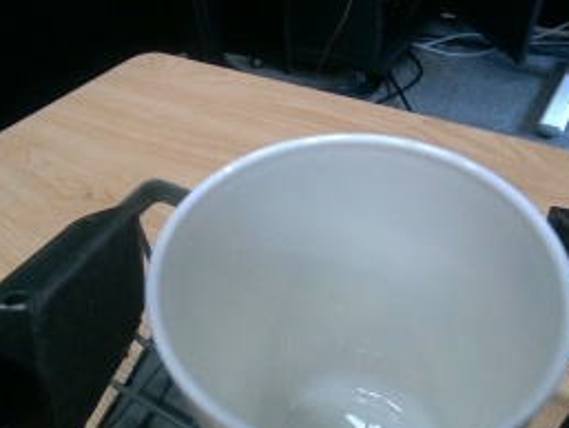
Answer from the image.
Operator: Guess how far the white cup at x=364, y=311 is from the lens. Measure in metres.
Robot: 0.123 m.
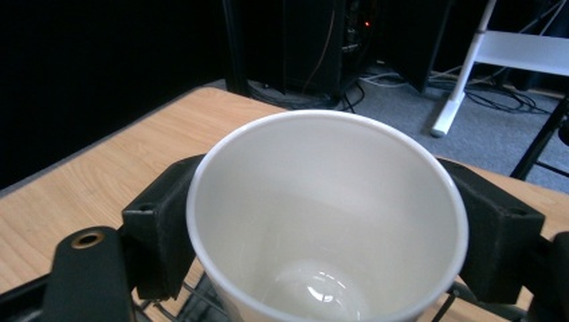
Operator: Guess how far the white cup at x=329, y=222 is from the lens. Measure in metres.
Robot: 0.128 m.
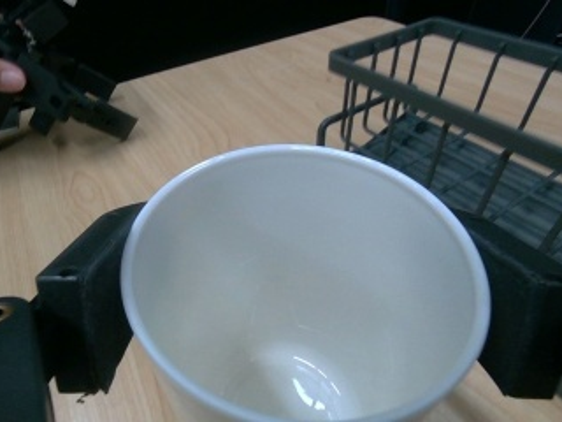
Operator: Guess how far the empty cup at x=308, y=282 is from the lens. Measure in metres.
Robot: 0.131 m.
